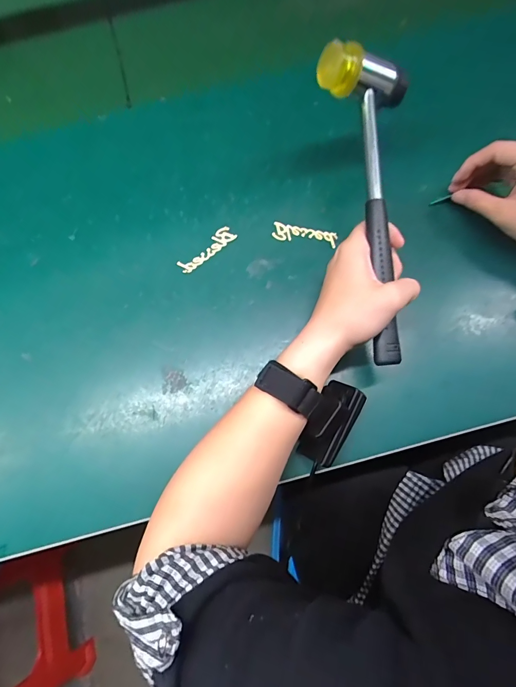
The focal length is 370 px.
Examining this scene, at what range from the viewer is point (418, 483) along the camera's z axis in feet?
1.270

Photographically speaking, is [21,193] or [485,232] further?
[21,193]

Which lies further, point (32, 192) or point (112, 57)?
point (112, 57)

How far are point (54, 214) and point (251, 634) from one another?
41.8cm

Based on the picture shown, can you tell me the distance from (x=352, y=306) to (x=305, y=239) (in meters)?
0.129

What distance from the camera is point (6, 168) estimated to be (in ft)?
1.377

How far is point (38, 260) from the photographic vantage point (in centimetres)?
39.1

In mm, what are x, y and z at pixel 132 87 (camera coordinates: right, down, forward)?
(-156, -319, 456)

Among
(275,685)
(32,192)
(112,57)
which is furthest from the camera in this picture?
(112,57)

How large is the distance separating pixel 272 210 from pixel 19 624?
1.295m

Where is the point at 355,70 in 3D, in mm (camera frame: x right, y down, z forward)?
(79, -222, 298)

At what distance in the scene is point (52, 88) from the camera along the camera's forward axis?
1.515 ft

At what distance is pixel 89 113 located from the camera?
0.432m

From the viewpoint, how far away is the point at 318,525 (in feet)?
1.385

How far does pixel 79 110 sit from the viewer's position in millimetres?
436

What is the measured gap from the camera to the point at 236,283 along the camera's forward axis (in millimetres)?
374

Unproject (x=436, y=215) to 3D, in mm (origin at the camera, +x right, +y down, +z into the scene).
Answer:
(188, -135, 387)

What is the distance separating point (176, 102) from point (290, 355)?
1.237 ft

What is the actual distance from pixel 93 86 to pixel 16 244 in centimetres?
22.9

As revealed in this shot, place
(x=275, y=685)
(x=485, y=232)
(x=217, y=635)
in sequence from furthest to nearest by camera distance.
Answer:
(x=485, y=232) → (x=217, y=635) → (x=275, y=685)

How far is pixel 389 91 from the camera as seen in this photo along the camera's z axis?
319 mm

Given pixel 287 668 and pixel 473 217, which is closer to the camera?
pixel 287 668

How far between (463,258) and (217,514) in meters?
0.347
